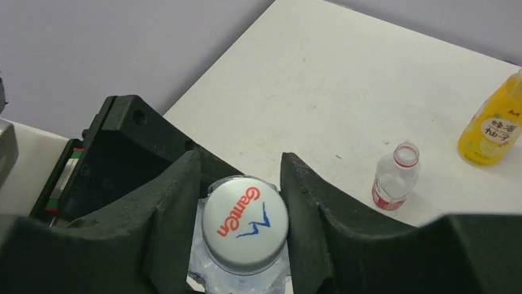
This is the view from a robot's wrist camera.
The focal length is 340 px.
Forward gap along the approach axis between gripper tips and the small bottle at x=397, y=168? Tell me briefly.
161 mm or so.

Would you say the small bottle at x=397, y=168 is left or right of the gripper? Tell me briefly.
That's right.

Estimate the distance from the camera to the white cap at x=244, y=216. Tell me briefly.
It's about 121 mm away.

